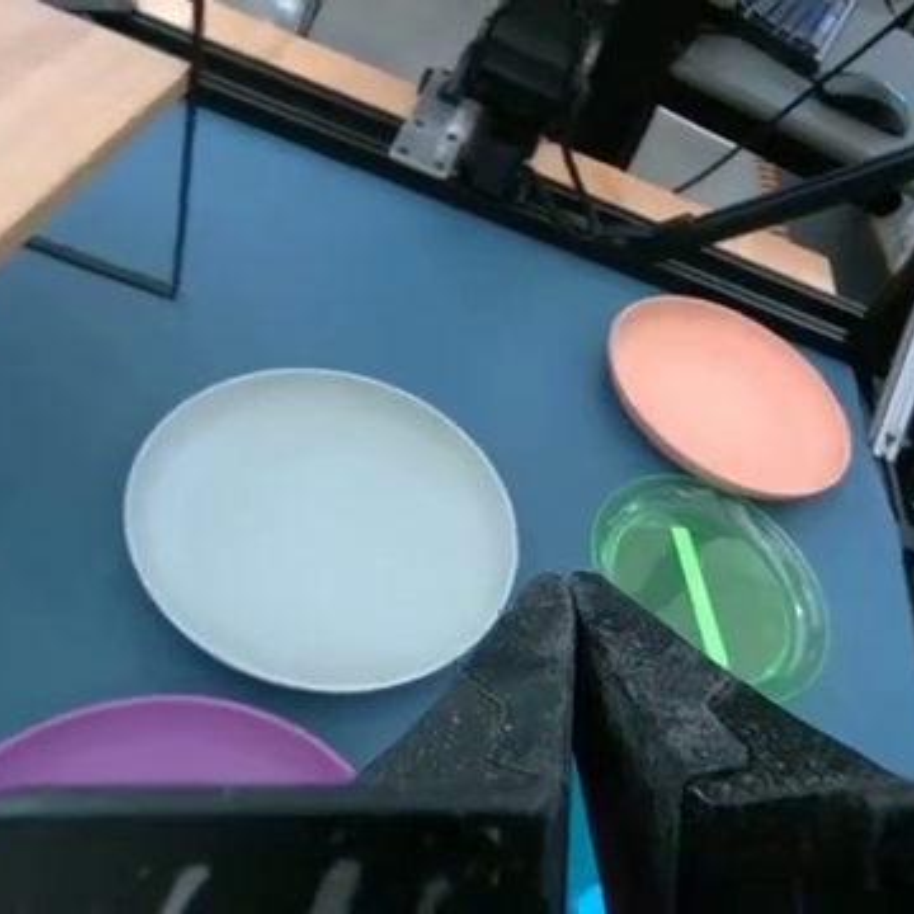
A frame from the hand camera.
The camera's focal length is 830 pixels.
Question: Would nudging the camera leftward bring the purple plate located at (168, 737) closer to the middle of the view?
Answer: Yes

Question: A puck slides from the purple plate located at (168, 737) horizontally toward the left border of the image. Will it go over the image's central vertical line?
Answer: No

